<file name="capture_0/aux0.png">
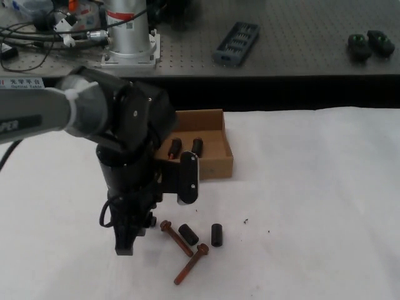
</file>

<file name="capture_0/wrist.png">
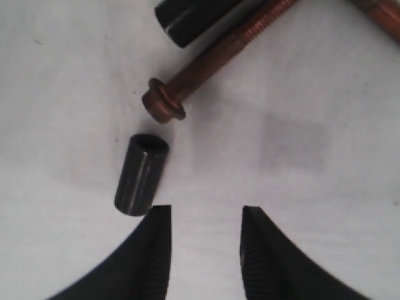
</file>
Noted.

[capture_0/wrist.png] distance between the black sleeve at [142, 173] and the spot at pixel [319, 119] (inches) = 3
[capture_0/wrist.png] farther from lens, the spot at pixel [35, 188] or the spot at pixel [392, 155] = spot at pixel [35, 188]
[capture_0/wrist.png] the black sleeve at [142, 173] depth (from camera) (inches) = 6
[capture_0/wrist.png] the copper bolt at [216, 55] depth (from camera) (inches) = 5
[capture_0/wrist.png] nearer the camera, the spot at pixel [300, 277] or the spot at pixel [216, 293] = spot at pixel [300, 277]
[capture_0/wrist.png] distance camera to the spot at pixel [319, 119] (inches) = 6
